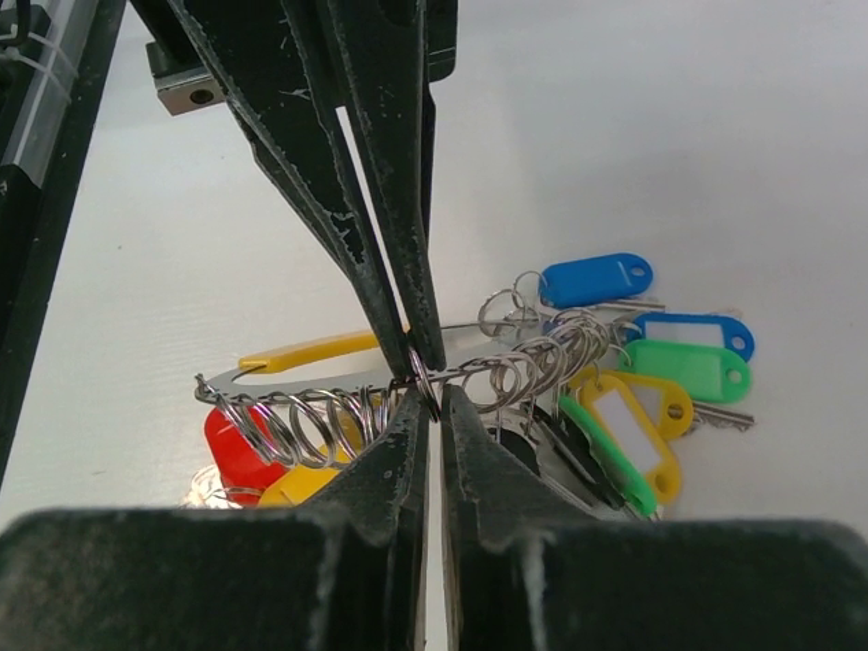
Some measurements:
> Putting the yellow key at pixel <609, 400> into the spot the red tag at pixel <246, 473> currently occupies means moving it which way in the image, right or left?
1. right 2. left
2
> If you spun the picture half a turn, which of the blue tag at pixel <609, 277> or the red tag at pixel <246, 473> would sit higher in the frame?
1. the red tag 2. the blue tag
1
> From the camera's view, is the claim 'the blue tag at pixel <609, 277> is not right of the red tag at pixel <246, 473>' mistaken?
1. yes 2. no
1
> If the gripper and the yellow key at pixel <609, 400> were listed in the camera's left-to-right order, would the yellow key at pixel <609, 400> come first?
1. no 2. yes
1
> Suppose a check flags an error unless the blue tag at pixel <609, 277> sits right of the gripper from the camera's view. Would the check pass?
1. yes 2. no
1
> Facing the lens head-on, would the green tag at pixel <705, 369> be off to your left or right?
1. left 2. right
1
